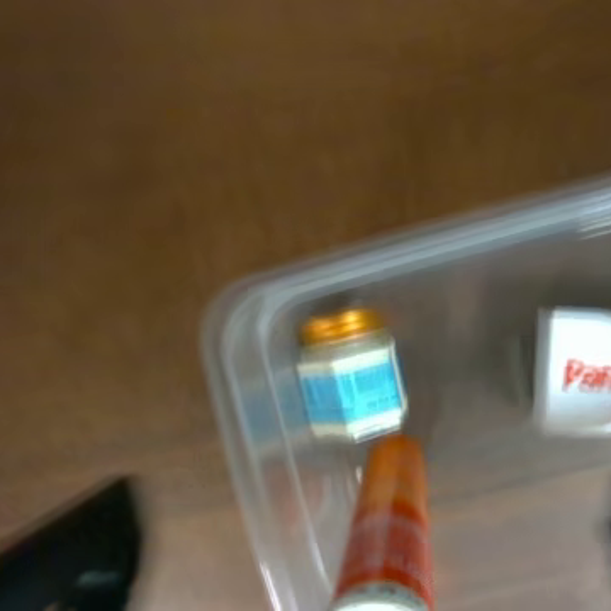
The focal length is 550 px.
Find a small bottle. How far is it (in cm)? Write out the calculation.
Pixel: (347, 367)
Edges: (336, 315), (363, 438)
Apparent size = √((363 - 336)² + (438 - 315)²) = 126 px
Real size ≈ 5.0 cm
Depth = focal length × real size / apparent size = 550 × 5.0 / 126 = 21.8 cm
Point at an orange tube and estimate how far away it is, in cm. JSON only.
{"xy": [386, 577], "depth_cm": 13.7}
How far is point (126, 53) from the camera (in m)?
0.268
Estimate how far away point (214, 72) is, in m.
0.265
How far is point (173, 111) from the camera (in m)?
0.267
